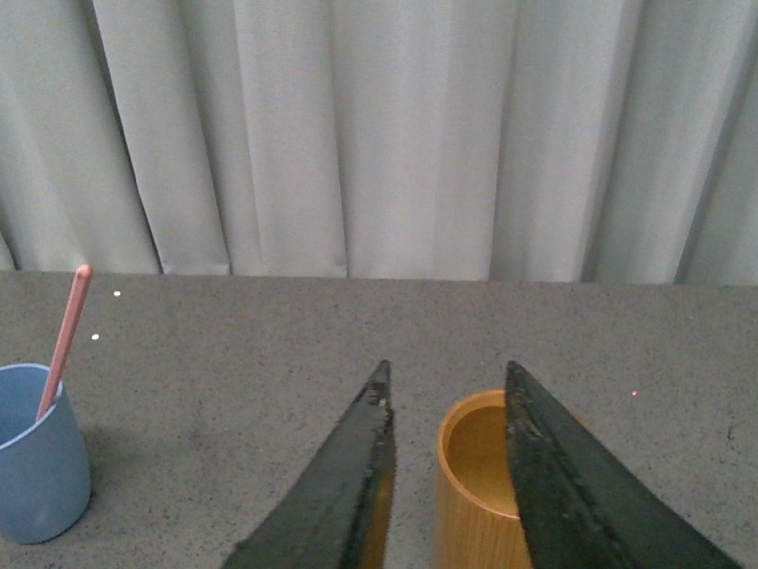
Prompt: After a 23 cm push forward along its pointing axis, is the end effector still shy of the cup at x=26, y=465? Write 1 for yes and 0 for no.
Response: 0

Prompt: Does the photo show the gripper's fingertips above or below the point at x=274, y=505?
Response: The gripper's fingertips appear above the point at x=274, y=505 in the photo.

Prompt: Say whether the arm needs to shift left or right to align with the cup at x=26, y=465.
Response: That's left.

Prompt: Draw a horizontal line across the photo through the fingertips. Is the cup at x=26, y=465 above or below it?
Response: In the photo, the cup at x=26, y=465 is below the fingertips.

